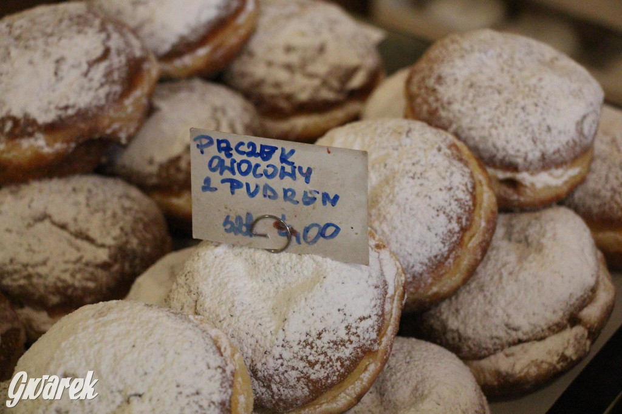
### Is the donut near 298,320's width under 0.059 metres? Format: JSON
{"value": false}

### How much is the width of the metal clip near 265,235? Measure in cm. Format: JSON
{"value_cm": 1.7}

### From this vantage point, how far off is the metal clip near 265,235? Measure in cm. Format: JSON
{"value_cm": 33.4}

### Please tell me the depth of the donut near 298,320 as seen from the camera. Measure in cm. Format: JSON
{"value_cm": 31.9}

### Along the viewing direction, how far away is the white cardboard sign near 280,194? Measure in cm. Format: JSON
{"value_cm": 32.5}

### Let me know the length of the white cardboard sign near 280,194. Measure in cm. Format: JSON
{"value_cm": 7.2}

